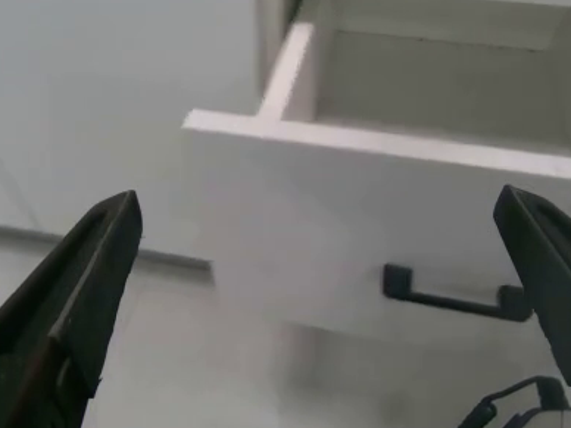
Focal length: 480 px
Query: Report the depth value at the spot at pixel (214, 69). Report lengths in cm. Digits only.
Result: 44.7
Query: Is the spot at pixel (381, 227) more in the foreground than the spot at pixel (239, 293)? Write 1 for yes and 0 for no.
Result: 1
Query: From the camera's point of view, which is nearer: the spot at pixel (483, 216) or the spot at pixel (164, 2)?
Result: spot at pixel (483, 216)
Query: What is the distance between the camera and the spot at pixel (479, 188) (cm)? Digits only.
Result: 26.6
